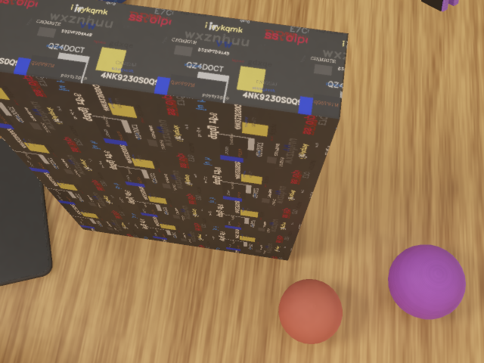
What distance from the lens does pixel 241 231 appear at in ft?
1.574

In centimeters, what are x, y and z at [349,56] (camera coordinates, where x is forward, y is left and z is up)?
(63.5, -12.1, 14.1)

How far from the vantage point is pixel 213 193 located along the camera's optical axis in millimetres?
400

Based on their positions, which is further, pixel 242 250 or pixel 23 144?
pixel 242 250

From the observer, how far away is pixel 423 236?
559 mm

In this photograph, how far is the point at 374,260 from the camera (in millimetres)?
549

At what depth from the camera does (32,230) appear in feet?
1.800

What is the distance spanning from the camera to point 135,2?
65.9cm

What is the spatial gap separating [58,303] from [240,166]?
0.920 feet

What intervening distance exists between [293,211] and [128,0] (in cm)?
38.3

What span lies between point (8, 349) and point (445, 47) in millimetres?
555

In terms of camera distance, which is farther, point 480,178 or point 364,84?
point 364,84

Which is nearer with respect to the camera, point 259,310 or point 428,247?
point 428,247

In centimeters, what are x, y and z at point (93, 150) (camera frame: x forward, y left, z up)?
(35.9, 9.5, 2.0)

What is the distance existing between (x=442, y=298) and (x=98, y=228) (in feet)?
1.047

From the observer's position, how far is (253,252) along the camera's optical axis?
0.537m

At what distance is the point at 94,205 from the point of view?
47.3cm
